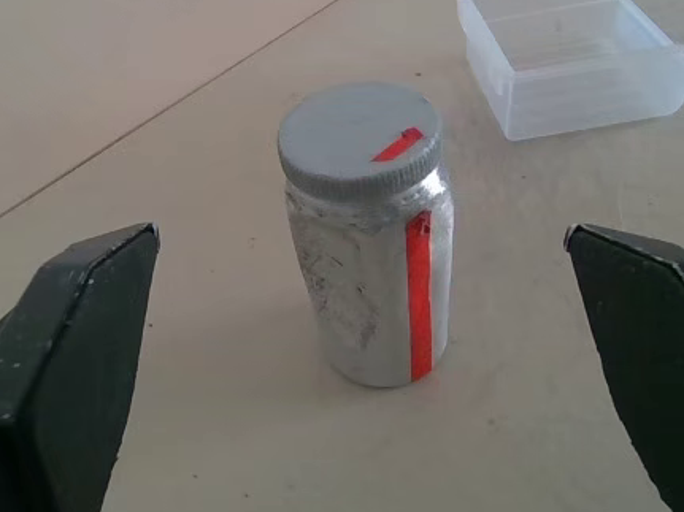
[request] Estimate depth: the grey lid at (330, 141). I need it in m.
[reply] 0.183 metres
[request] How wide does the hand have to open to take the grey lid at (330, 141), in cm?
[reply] 4.7 centimetres
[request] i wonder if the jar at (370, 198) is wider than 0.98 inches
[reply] Yes
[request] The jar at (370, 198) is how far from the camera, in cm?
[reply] 17.5 centimetres
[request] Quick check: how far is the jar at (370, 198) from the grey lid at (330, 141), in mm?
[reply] 22 millimetres
